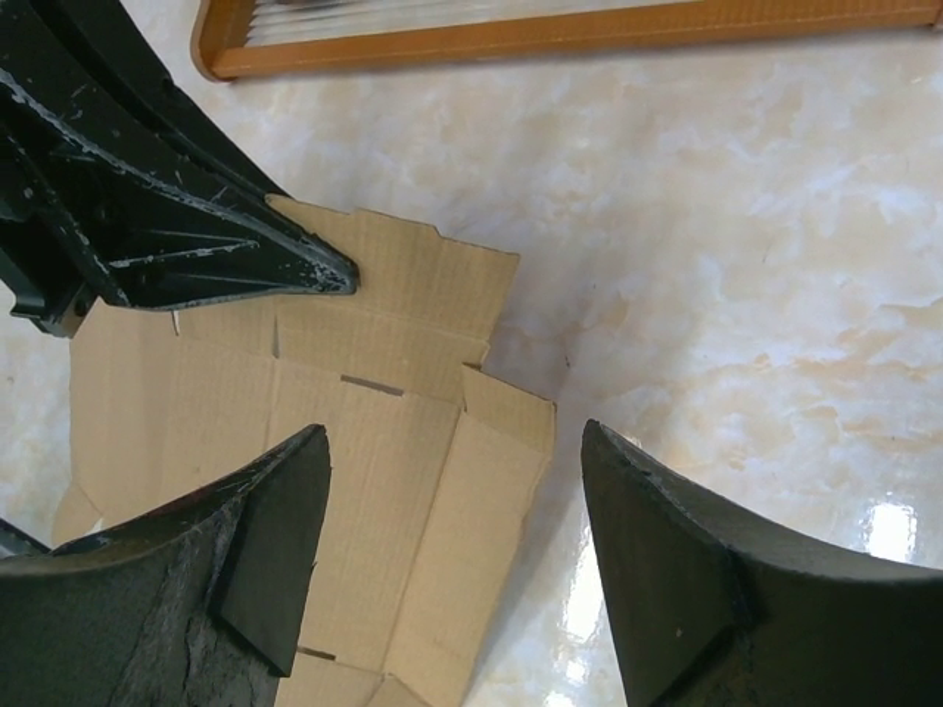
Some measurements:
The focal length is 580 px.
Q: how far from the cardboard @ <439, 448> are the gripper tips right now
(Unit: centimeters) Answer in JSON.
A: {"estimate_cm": 12.9}
